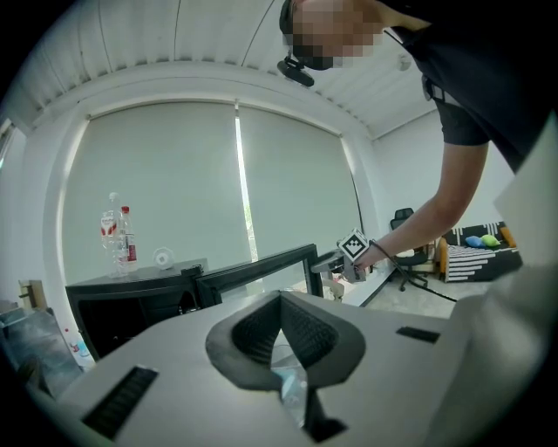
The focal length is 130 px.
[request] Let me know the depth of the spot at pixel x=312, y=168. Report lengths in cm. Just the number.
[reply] 145
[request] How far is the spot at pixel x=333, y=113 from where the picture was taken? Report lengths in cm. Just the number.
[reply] 155
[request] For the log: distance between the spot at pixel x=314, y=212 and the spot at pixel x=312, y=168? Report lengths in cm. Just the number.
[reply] 55
